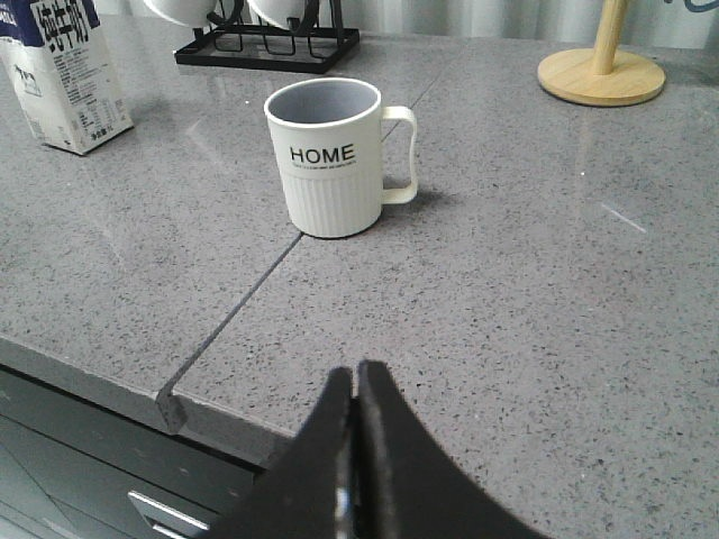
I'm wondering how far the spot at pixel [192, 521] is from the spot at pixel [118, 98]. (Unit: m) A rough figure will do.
0.43 meters

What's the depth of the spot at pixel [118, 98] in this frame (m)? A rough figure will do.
0.58 meters

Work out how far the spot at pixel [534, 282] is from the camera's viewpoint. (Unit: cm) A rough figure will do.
37 centimeters

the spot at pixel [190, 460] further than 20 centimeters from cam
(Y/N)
Y

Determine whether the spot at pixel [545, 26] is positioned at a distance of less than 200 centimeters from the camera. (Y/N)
Y

